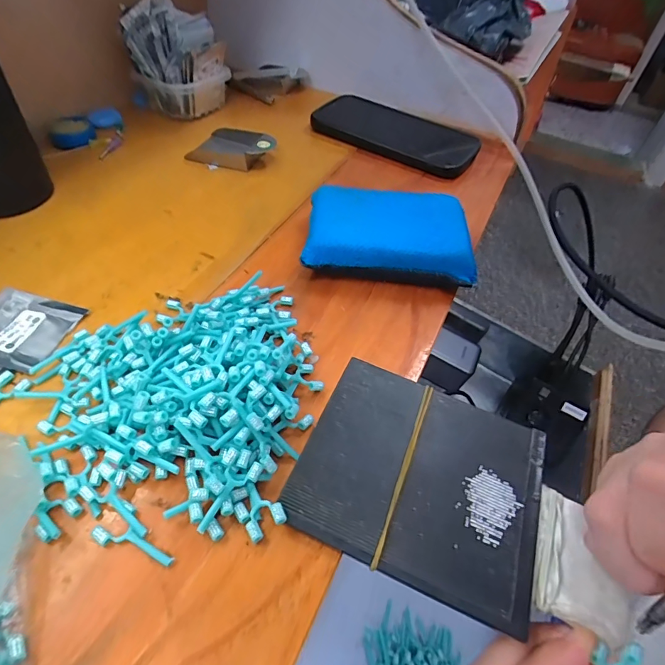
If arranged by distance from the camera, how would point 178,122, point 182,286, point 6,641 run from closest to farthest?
1. point 6,641
2. point 182,286
3. point 178,122

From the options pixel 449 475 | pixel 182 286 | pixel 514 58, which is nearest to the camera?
pixel 449 475

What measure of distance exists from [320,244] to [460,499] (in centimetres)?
16.4

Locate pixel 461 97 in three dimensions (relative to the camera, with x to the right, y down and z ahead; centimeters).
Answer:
(12.3, -22.5, 40.2)

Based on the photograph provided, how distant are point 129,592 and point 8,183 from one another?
0.945ft

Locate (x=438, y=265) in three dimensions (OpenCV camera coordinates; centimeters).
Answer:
(6.8, -4.3, 26.9)

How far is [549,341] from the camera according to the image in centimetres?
132.6

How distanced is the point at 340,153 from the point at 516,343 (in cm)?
31.6

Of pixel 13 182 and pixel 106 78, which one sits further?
pixel 106 78

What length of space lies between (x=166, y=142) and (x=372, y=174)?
0.634 feet

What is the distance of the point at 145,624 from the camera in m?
0.15

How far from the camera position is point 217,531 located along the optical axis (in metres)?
0.17

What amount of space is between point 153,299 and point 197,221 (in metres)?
0.08

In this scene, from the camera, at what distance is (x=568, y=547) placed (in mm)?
182

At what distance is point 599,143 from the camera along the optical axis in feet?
7.03

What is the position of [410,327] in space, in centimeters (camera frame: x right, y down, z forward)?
(4.9, -0.3, 26.3)

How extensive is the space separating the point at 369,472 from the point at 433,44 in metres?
0.41

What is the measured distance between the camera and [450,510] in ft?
0.61

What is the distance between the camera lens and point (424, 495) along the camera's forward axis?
190 millimetres

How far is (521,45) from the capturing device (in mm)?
589

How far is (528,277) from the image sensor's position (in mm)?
1645

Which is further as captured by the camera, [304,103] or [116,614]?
[304,103]

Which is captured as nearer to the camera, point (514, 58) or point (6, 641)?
point (6, 641)
